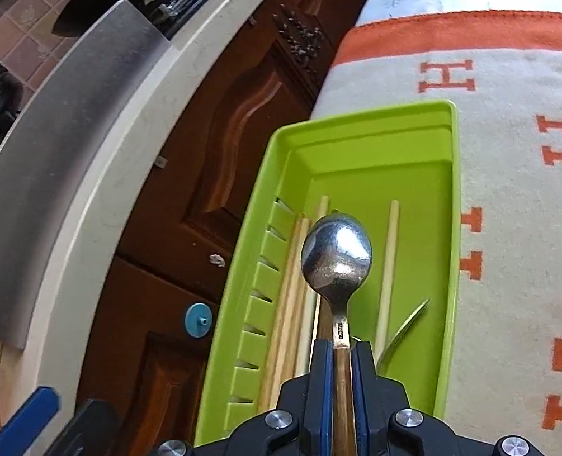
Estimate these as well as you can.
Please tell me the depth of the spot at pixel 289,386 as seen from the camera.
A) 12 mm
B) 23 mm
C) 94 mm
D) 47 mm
C) 94 mm
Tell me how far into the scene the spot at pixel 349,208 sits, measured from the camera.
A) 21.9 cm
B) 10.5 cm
A) 21.9 cm
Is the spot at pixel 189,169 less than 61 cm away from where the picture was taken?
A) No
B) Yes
B) Yes
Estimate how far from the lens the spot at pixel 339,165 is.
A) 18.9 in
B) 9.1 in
B) 9.1 in
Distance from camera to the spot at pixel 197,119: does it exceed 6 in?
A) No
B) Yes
B) Yes
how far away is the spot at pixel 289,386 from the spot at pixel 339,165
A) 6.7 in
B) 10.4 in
A) 6.7 in
